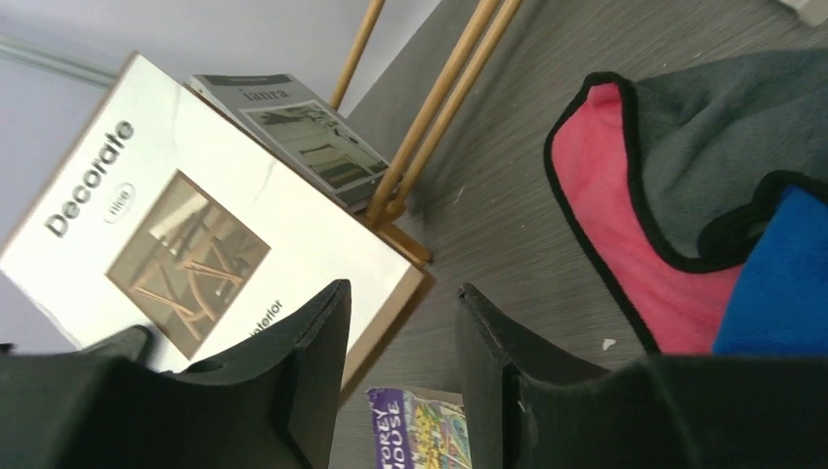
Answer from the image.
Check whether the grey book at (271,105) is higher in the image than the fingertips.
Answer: yes
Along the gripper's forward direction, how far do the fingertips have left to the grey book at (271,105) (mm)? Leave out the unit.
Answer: 356
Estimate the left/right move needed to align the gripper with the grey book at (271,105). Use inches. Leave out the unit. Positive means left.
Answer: +6.1
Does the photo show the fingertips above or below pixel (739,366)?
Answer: above
